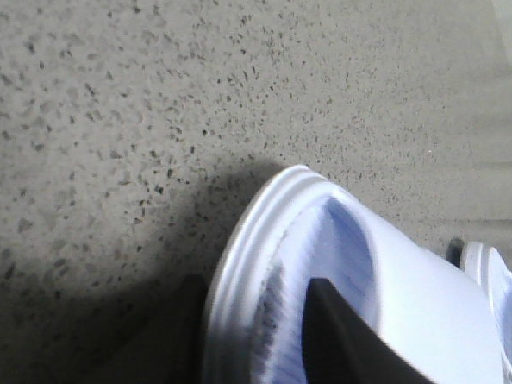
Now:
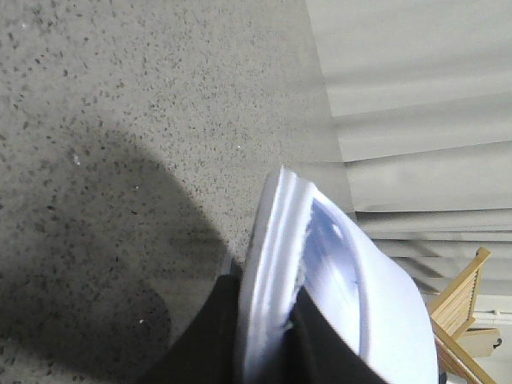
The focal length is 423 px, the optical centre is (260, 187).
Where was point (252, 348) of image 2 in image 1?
moved
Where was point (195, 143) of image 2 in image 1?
[390, 150]
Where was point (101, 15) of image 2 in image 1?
[314, 37]
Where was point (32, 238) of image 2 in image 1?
hidden
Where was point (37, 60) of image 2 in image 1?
[272, 87]
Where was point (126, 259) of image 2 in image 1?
hidden
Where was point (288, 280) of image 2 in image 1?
moved
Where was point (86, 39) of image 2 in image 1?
[304, 62]
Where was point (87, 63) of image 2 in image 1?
[305, 83]
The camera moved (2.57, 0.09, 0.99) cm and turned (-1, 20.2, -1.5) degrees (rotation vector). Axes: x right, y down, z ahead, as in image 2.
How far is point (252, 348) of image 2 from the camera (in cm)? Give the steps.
In image 1: it moved, so can't triangulate
Estimated depth ~ 8.5 cm
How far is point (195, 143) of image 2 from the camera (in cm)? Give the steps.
In image 1: (390, 150)
Lens distortion: small
With the camera's turn undone = (390, 150) rotated by (1, -20.2, 1.5) degrees = (238, 146)
Disparity in x = 238 - 195 = 43 px
Pixels from centre = 238 - 260 = -22 px
Depth = (focal length * move right - pixels from centre * move ahead) / disparity = (423 * 2.57 - (-22) * 0.99) / 43 = (1087.11 - (-21.78)) / 43 = 1108.89 / 43 = 25.8 cm
